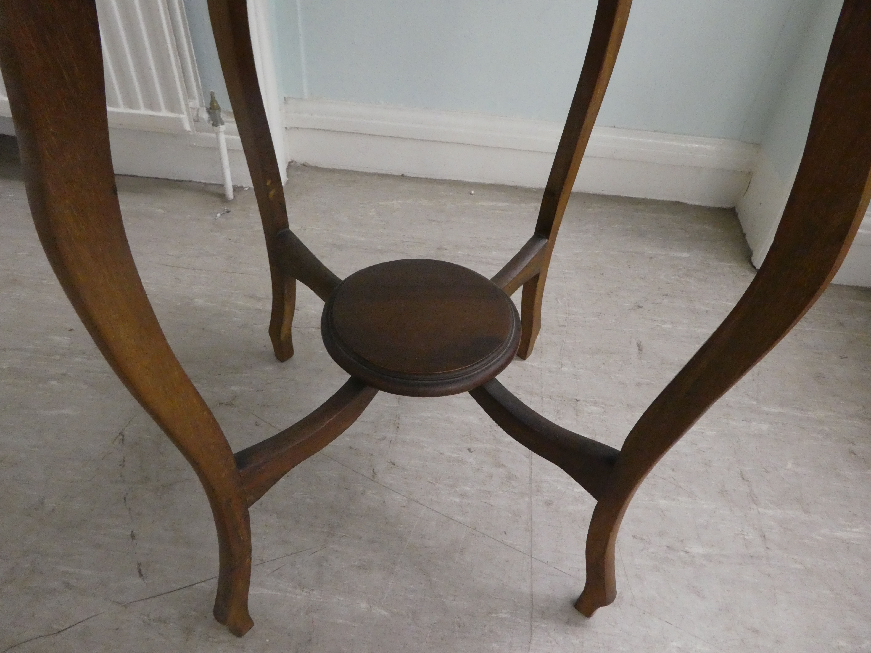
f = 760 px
Q1. Measure the oval wooden undertier shelf at (x=420, y=328) to the white radiator pipe at (x=220, y=144), straight line.
1) 26 in
2) 8 in
3) 14 in
A1. 1

Q2. What distance separates the oval wooden undertier shelf at (x=420, y=328) from the camera?
1) 30 in
2) 8 in
3) 15 in
4) 60 in
A2. 1

Q3. what depth is the white radiator pipe at (x=220, y=144) at
1) 49 in
2) 72 in
3) 23 in
4) 33 in
A3. 1

Q4. Would you say the point at (x=727, y=432) lies more than 90 in from where the camera is?
1) No
2) Yes
A4. 1

Q5. Can you tell how far the point at (x=567, y=270) is from the camera?
1) 33 in
2) 47 in
3) 67 in
4) 96 in
A5. 2

